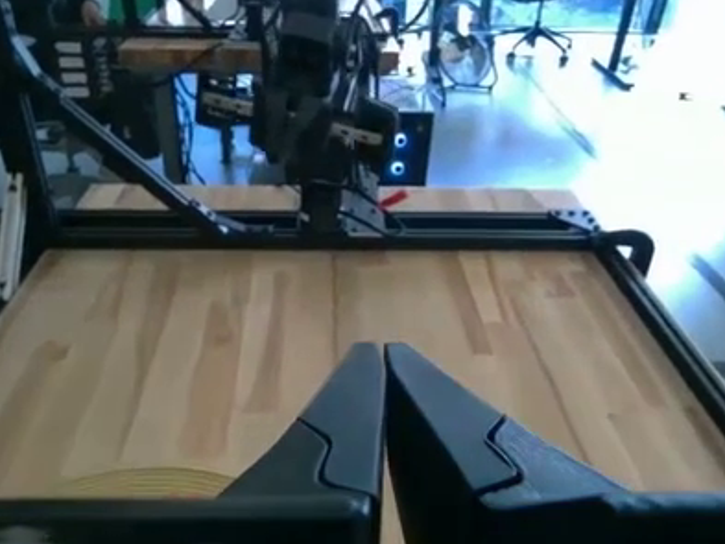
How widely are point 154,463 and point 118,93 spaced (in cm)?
155.9

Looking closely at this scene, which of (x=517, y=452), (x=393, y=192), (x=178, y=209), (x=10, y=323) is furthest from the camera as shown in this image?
(x=393, y=192)

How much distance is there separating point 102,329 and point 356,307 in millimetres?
280

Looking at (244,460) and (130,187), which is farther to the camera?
(130,187)

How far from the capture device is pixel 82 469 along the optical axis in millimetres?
487

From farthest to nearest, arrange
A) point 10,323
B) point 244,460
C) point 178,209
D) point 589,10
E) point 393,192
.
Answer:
1. point 589,10
2. point 393,192
3. point 178,209
4. point 10,323
5. point 244,460

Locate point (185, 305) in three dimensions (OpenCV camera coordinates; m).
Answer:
(-0.202, 0.038, 0.676)

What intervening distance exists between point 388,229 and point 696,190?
8.976ft

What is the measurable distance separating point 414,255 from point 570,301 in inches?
7.89

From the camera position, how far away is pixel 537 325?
0.680 metres

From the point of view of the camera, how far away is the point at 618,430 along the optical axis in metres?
0.555

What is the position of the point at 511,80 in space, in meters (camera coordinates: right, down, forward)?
(1.078, -1.391, 4.401)

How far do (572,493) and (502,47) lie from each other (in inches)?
201.07

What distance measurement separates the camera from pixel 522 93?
13.698 feet

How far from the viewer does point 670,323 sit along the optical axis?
67.3 centimetres

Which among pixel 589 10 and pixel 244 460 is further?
pixel 589 10

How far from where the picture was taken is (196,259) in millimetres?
758

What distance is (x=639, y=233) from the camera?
0.787 m

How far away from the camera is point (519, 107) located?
3923mm

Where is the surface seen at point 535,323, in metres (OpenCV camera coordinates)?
(0.193, 0.058, 0.683)

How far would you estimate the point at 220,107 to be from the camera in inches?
21.35

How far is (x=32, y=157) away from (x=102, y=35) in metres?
1.155

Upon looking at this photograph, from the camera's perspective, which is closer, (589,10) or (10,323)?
(10,323)
